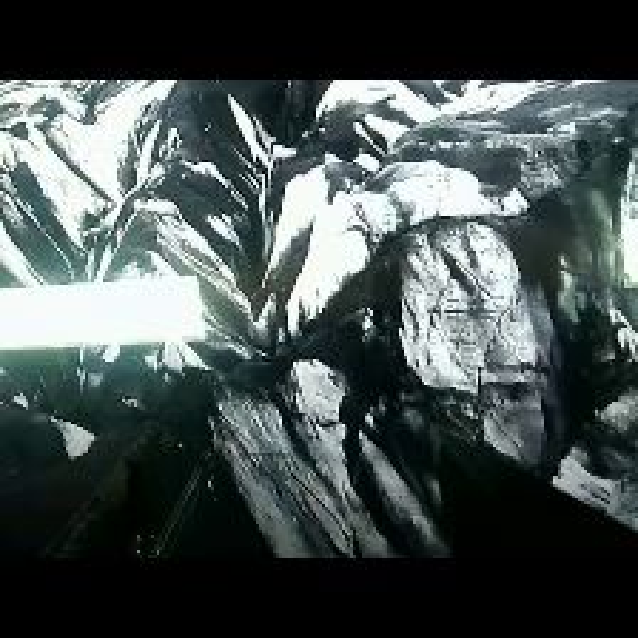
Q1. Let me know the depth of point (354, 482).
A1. 338 mm

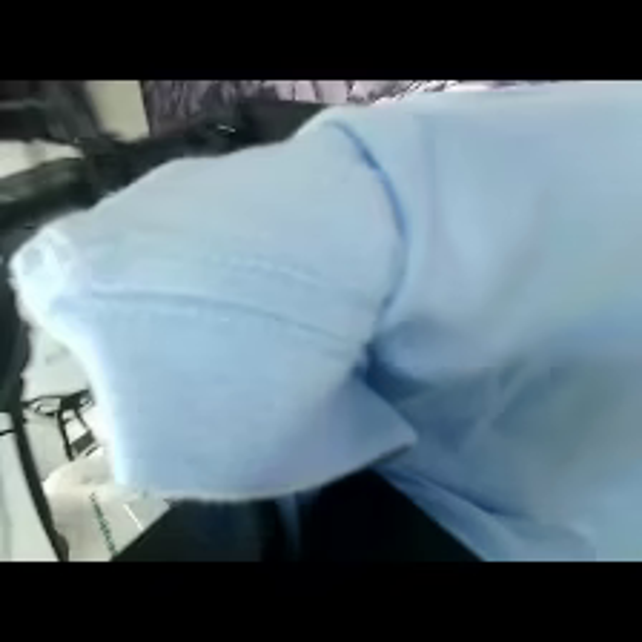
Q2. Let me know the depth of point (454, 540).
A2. 105 mm

